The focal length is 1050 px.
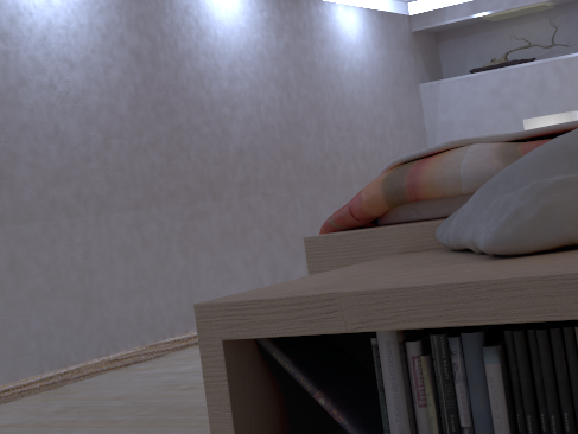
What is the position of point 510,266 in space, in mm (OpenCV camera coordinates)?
(298, 66, 1415)

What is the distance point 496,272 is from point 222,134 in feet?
8.54

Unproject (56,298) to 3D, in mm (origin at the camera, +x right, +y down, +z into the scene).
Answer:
(-684, 238, 3116)

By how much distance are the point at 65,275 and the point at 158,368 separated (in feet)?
1.28

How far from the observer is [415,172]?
2128mm

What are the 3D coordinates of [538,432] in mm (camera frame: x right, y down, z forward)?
(312, 269, 1334)

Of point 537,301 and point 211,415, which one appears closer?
point 537,301

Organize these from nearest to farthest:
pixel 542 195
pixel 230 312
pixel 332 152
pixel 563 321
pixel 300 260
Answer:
1. pixel 563 321
2. pixel 230 312
3. pixel 542 195
4. pixel 300 260
5. pixel 332 152

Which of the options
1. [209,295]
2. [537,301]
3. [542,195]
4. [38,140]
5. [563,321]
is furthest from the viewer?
[209,295]

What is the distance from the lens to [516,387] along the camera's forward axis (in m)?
1.34

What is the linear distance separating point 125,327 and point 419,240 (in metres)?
1.56

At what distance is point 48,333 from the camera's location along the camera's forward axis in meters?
3.08

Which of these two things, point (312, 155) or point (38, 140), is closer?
point (38, 140)

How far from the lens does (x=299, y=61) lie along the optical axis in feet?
14.4

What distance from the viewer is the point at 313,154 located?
14.4 feet

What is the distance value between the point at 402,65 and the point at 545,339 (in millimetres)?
3986

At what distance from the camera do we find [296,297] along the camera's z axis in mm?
1419

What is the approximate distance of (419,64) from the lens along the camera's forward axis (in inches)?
210

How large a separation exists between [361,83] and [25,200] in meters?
2.14

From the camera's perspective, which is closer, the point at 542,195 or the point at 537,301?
the point at 537,301

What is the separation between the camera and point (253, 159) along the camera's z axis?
4027 mm

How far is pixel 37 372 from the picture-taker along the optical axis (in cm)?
303

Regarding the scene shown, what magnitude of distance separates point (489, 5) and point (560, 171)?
3.57m
